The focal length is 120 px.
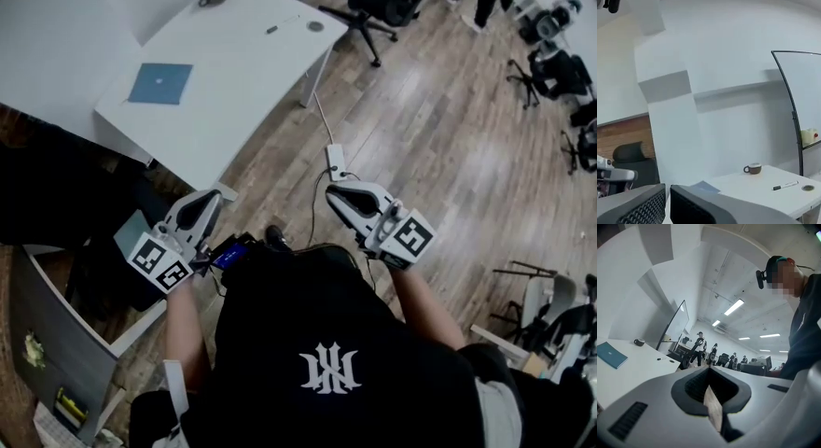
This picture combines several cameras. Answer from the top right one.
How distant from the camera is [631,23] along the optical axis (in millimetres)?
1165

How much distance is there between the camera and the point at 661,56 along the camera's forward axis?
871mm

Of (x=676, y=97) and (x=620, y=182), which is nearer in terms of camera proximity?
(x=620, y=182)

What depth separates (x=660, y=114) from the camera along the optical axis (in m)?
0.91

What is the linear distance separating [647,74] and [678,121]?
0.46m

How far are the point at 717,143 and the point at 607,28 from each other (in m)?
2.11

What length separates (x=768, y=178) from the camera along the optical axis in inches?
27.57

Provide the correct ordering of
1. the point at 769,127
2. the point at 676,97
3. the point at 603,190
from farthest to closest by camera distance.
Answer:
the point at 769,127 → the point at 676,97 → the point at 603,190

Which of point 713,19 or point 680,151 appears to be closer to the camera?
point 680,151

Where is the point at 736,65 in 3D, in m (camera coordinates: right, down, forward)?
(0.271, -0.440, 1.148)

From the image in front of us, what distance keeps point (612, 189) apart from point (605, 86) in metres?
1.24

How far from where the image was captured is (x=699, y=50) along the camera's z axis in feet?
3.70

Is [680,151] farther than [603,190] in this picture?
Yes

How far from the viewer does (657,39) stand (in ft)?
2.99

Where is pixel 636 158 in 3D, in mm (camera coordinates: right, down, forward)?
(-542, 358, 742)

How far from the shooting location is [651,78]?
0.81m

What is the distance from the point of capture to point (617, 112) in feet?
2.98

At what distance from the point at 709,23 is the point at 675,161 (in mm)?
1477

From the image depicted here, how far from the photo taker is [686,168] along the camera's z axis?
85.1 centimetres

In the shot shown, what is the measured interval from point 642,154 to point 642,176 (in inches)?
6.91

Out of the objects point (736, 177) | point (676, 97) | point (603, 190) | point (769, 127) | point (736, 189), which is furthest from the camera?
point (769, 127)

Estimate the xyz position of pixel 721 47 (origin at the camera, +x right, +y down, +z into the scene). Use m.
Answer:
(0.153, -0.648, 1.178)

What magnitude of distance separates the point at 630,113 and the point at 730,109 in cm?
97.1
